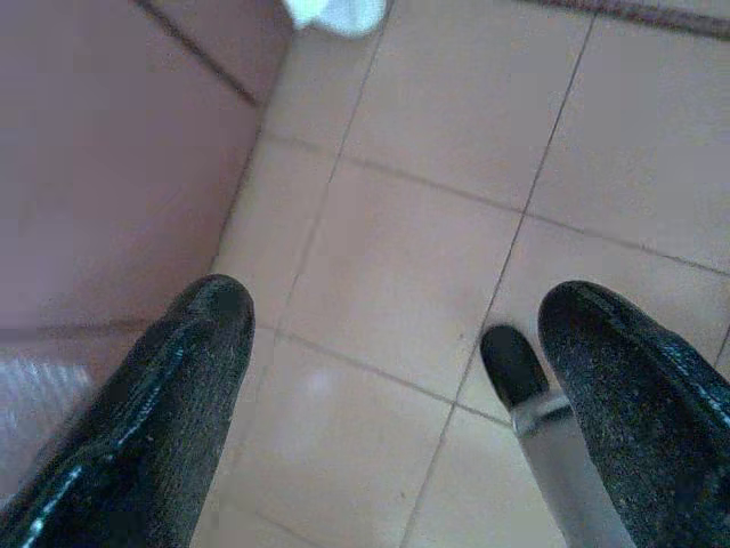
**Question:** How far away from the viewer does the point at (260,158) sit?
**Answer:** Close to 29.0 in.

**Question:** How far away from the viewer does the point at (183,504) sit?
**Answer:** Close to 2.8 in.

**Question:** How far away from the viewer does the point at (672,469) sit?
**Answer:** Close to 2.5 in.

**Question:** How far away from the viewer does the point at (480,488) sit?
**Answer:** Close to 26.0 in.

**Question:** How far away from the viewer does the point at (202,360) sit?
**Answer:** Close to 2.9 in.

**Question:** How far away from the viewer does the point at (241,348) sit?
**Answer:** Close to 3.8 in.

